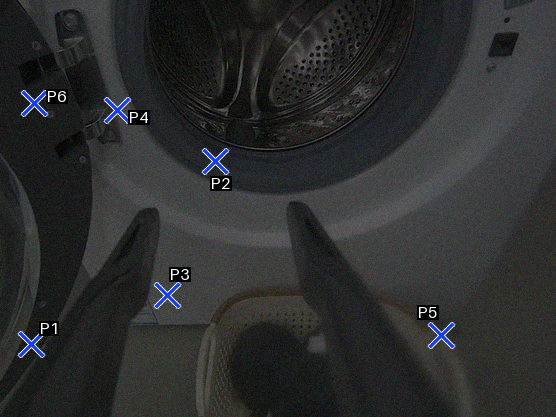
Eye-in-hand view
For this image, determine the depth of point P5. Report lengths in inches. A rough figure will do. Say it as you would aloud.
Twenty-five inches
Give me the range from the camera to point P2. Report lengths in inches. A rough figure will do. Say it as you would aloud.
Sixteen inches
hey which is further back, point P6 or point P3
Point P3
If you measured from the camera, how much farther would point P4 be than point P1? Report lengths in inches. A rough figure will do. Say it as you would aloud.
Two inches
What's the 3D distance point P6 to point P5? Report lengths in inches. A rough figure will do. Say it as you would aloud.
Twenty-eight inches
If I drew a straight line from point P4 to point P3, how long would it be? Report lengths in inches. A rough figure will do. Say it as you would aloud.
Twelve inches
